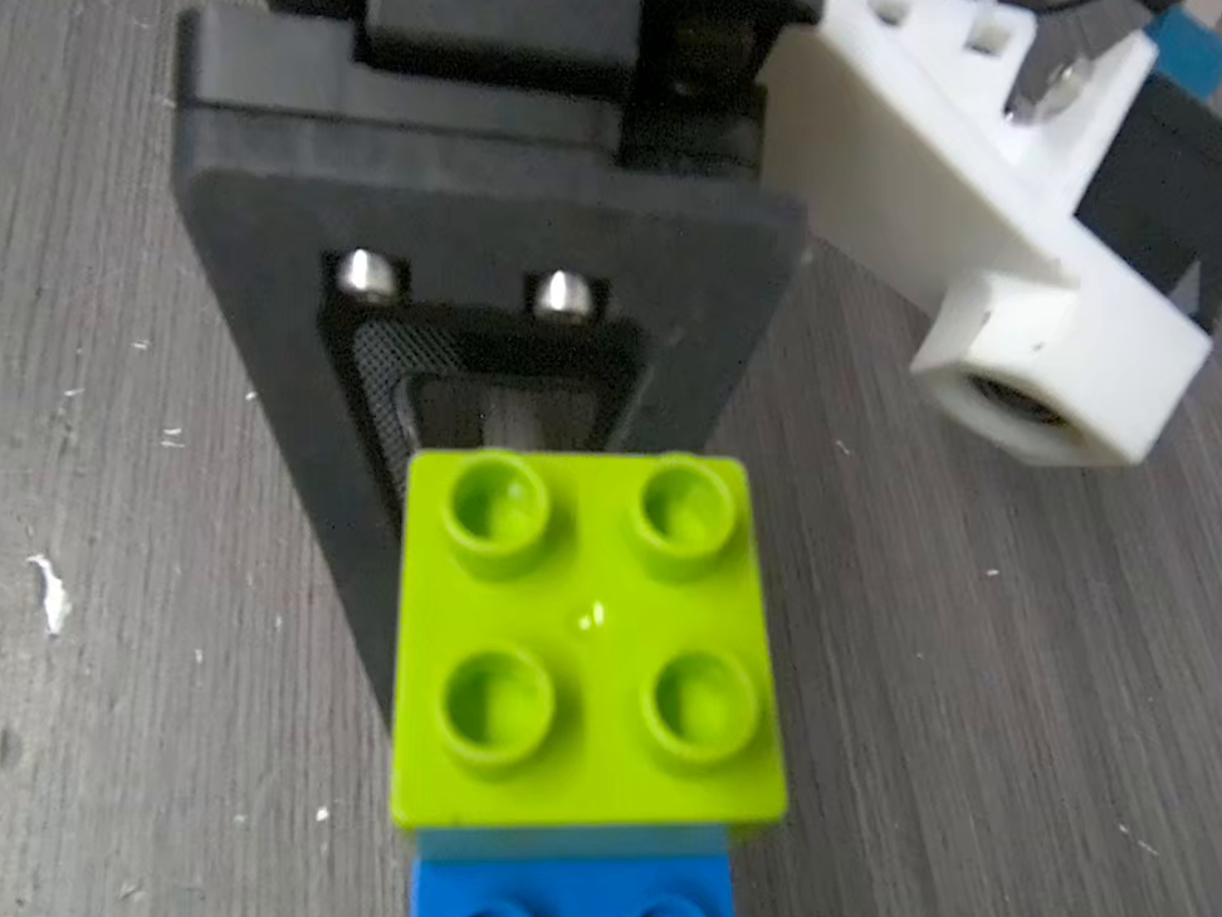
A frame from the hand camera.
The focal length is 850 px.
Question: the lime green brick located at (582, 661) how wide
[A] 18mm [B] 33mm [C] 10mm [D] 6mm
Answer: B

